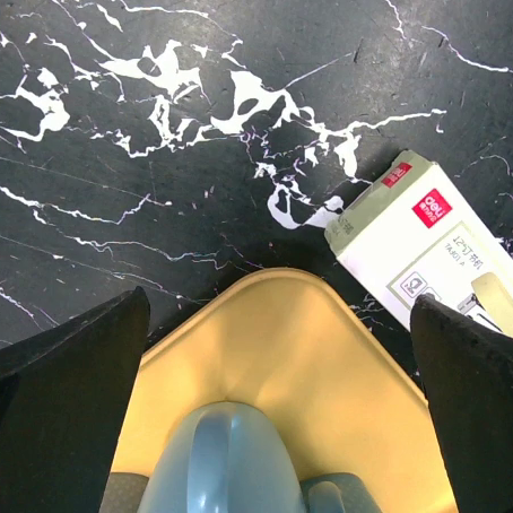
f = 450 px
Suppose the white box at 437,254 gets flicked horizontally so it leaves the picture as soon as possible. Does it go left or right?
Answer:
Right
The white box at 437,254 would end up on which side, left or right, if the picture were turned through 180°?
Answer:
Left
